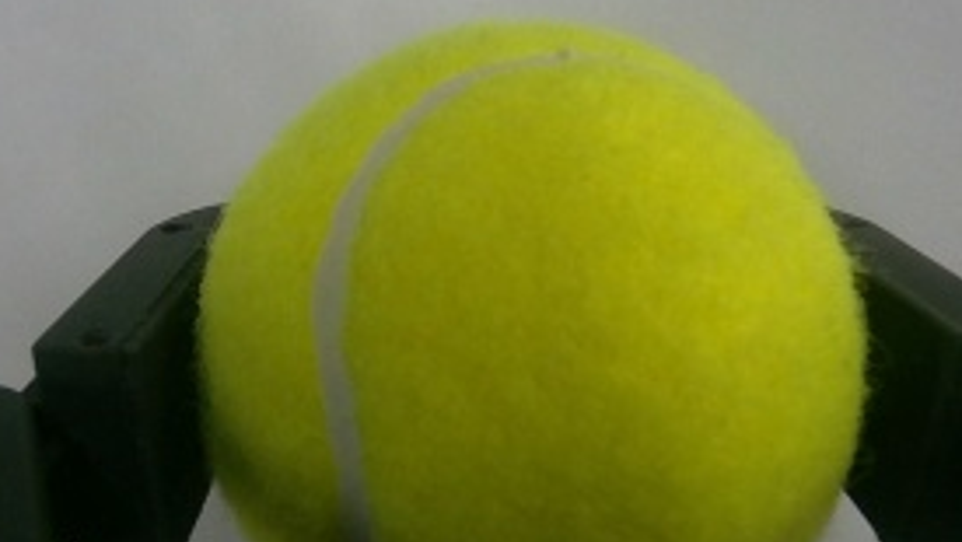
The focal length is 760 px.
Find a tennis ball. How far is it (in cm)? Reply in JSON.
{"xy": [529, 333], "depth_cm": 6.1}
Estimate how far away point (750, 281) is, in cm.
6.5
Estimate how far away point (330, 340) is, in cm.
6.4
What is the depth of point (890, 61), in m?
0.118
